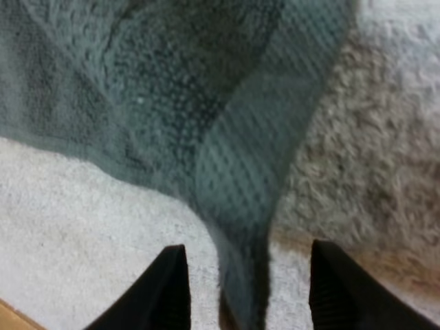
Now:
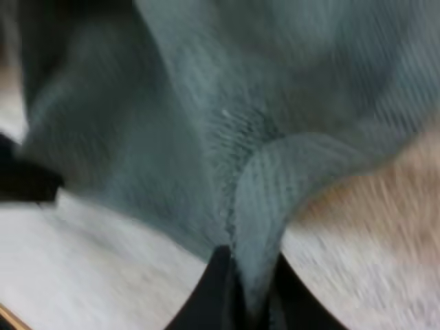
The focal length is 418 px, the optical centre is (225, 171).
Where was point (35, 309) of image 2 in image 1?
out of view
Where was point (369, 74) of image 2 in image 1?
out of view
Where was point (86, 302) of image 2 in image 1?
[24, 267]
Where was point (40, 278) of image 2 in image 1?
out of view
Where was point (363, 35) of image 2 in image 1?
out of view
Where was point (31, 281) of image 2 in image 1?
out of view
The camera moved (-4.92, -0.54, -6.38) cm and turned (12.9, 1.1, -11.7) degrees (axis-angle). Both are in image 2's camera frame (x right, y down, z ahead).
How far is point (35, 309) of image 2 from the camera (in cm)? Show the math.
In image 1: out of view, so can't triangulate
Depth by eye ≈ 37.2 cm
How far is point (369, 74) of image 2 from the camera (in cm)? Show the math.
In image 1: out of view, so can't triangulate
Depth by eye ≈ 13.2 cm
